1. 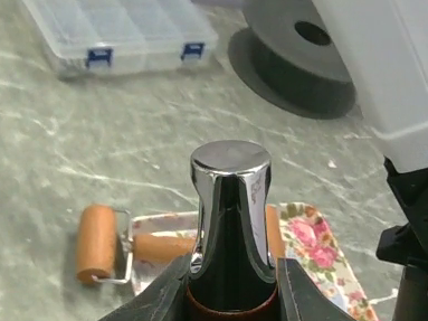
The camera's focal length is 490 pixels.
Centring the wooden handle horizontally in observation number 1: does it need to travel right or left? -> Right.
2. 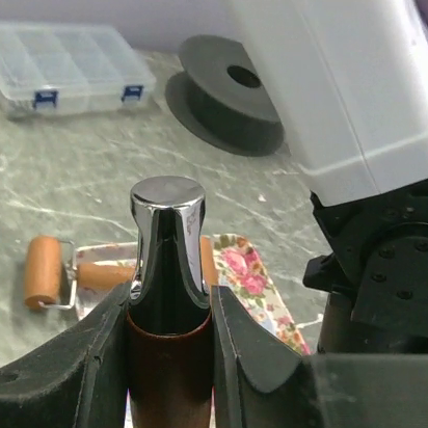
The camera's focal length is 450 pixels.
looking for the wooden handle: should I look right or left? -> Left.
